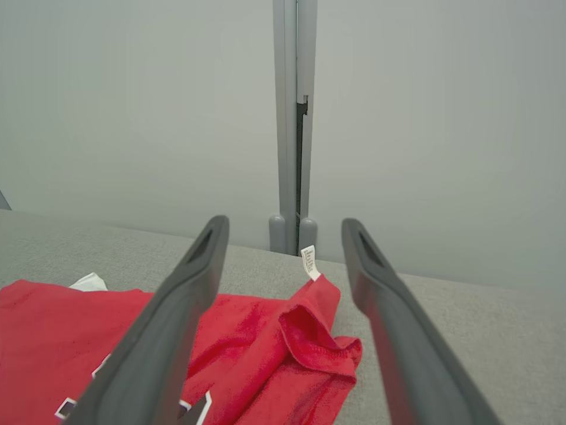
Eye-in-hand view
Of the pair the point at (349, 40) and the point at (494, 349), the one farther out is the point at (349, 40).
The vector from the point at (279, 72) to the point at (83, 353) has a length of 46.6 centimeters.
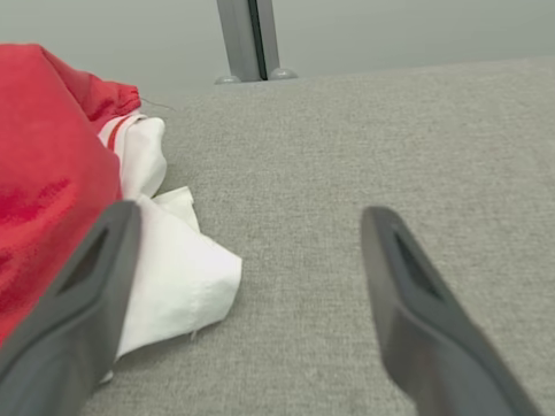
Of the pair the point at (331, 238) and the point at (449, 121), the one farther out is the point at (449, 121).
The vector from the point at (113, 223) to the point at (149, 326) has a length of 10.4 centimeters.
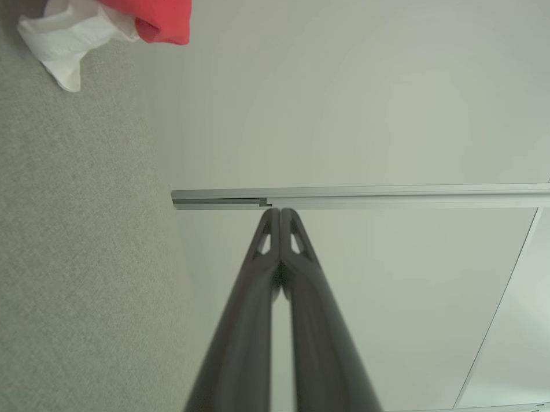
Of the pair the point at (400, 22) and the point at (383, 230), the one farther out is the point at (383, 230).
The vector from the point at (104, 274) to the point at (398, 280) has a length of 82.7 centimeters.
